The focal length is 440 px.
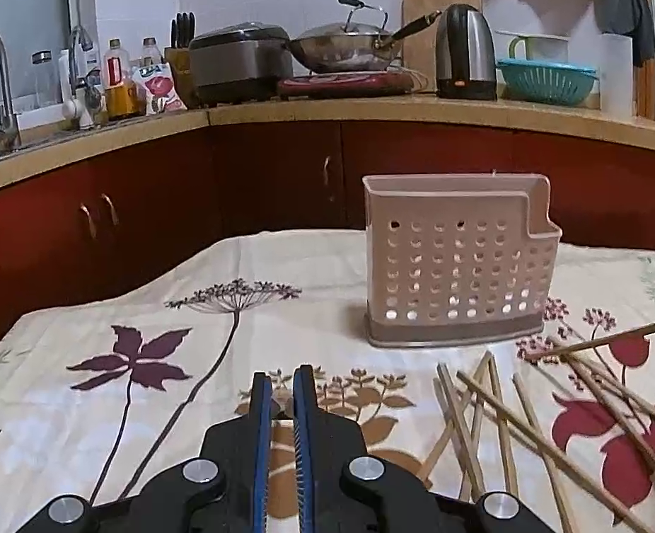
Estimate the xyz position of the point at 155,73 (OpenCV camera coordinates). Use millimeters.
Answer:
(-513, -599, 1160)

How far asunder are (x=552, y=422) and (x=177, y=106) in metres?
1.231

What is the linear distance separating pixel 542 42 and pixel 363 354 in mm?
1009

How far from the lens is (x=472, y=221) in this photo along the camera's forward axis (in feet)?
1.126

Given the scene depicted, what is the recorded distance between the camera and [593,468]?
24.2cm

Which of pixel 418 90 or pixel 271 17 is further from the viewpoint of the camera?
pixel 271 17

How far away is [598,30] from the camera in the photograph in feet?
3.183

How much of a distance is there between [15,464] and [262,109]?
0.875 metres

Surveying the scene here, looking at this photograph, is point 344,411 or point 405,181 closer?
point 344,411

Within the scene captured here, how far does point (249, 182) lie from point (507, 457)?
2.986ft

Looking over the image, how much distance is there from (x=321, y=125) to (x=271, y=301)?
546mm

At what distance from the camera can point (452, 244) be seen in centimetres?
35.3

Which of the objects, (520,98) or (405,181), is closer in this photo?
(405,181)

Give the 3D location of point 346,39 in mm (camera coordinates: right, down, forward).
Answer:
(59, -567, 985)

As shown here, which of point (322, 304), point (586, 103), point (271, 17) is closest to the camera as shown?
point (322, 304)

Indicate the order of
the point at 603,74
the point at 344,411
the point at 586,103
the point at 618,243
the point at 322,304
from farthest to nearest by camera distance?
the point at 586,103 → the point at 603,74 → the point at 618,243 → the point at 322,304 → the point at 344,411

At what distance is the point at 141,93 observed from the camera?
3.762 ft

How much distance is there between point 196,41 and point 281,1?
475 millimetres

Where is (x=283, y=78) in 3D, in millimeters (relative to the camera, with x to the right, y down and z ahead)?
(-116, -534, 1150)

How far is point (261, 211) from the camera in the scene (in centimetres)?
106.2

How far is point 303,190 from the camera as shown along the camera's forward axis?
3.247 ft

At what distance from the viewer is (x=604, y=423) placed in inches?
10.97

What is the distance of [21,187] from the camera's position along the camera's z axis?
1.941ft
